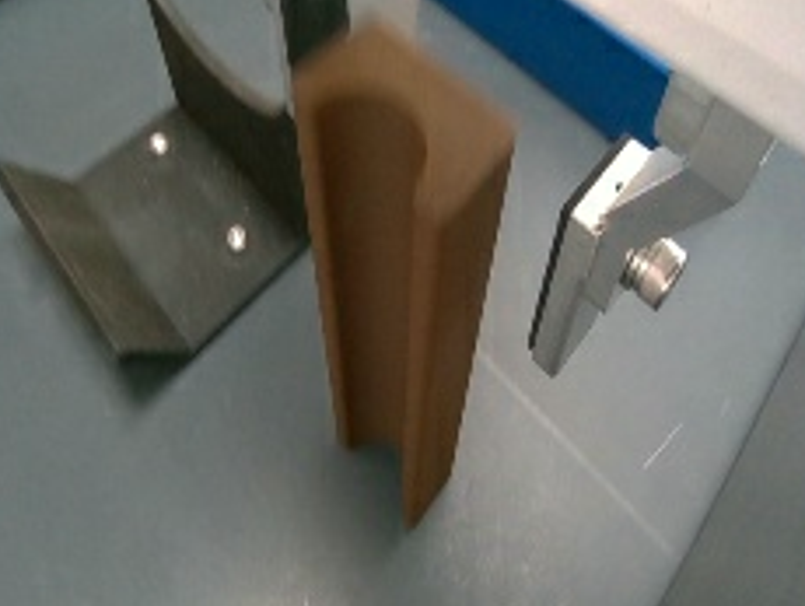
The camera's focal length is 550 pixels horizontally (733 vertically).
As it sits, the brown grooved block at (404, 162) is 0.15 meters tall.
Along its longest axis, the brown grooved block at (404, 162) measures 0.14 meters.
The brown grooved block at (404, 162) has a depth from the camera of 0.14 meters.
